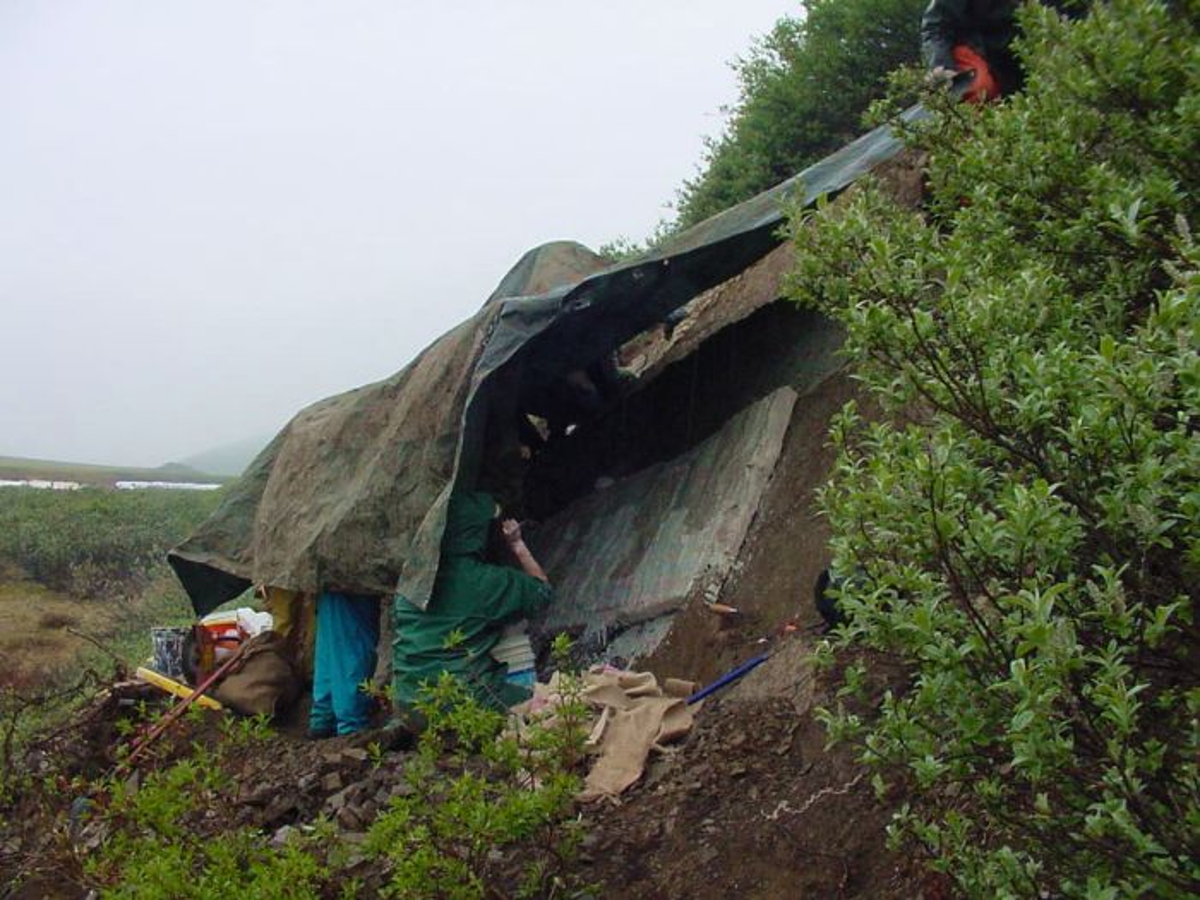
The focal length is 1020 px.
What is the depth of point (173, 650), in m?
6.758
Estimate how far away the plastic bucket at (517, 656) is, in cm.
509.8
